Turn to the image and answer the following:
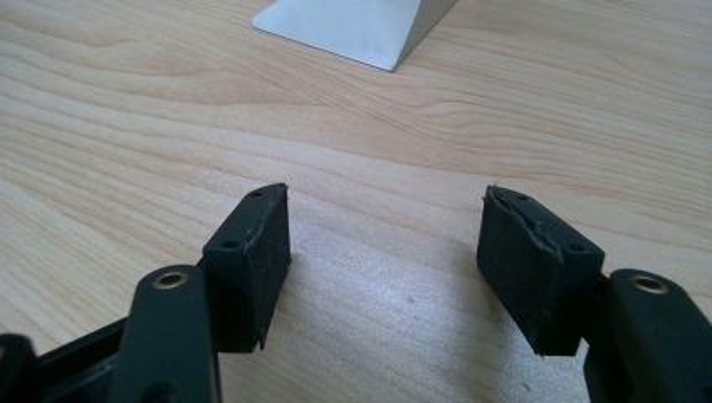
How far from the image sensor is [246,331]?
0.068 metres

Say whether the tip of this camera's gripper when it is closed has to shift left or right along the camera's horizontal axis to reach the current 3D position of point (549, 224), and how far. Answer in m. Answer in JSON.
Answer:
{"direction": "right", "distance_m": 0.030}

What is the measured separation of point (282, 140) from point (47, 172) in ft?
0.264

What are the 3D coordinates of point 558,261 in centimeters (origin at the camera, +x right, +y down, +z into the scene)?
(3.6, 1.1, 6.4)

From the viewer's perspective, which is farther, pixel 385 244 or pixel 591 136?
pixel 591 136

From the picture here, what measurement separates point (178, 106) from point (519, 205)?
132 millimetres

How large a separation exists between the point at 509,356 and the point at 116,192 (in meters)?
0.128

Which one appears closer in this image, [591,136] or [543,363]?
[543,363]

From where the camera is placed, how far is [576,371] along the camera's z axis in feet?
0.287

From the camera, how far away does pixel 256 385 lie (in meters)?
0.086

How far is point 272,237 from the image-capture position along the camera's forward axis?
0.080 meters

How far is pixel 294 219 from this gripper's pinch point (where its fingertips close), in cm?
2.8

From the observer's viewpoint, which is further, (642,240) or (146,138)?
(146,138)

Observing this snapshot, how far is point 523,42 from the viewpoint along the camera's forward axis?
177 millimetres

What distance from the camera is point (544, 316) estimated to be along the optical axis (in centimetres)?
6.7

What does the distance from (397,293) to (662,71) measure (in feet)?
0.545

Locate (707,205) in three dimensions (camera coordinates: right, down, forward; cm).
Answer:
(11.6, 0.1, 11.9)

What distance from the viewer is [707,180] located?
0.413 feet

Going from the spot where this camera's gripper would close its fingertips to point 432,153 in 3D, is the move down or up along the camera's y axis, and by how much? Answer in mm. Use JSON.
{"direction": "up", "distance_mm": 24}

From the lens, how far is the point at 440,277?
0.338 ft

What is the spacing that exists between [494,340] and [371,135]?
3.16 inches

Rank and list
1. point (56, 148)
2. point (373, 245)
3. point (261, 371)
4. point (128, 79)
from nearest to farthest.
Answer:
point (261, 371)
point (373, 245)
point (56, 148)
point (128, 79)

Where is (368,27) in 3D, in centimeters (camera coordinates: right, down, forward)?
(0.7, -8.6, 18.1)

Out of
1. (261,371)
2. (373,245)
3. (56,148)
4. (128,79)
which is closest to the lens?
(261,371)

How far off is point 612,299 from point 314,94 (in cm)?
12.5

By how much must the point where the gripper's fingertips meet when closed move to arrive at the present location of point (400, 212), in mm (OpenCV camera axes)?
(6, -3, 4)

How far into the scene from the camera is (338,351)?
91mm
